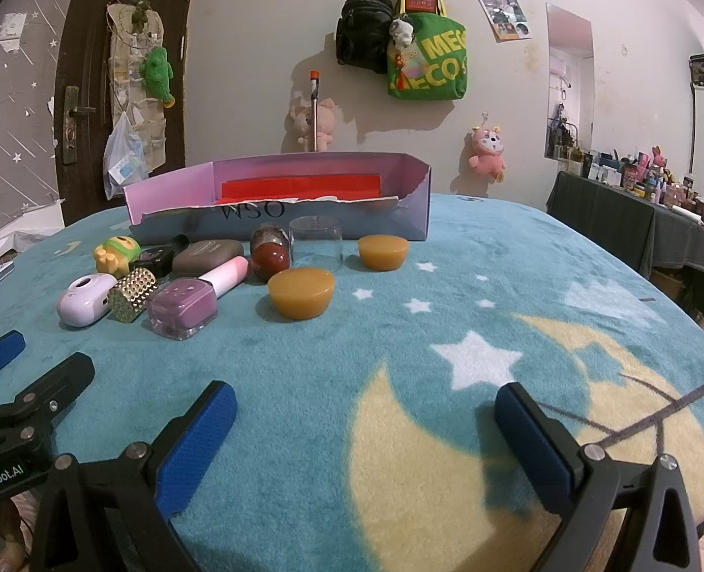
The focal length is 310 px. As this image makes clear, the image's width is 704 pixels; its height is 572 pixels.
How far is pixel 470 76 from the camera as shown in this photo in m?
1.080

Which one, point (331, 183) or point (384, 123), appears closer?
point (331, 183)

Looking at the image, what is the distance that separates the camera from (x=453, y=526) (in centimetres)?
6.6

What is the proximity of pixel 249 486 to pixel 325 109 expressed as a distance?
4.384ft

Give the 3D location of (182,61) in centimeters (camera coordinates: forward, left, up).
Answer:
(105.3, 83.7, 109.8)

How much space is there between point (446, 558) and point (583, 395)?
0.307 ft

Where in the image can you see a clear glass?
[315,243]

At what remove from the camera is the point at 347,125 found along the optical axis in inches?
48.57

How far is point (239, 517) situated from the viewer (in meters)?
0.069

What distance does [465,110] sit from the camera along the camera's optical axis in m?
1.159

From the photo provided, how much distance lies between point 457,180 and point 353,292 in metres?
1.309

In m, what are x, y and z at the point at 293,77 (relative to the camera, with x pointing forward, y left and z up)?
(1.138, 0.267, 0.921)

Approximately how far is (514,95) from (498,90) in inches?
3.24

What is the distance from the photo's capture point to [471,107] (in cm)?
114.8

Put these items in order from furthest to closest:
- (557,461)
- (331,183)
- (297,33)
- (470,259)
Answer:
(297,33)
(331,183)
(470,259)
(557,461)

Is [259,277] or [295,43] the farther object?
[295,43]

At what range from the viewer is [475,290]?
19.3cm

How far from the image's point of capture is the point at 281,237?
220mm
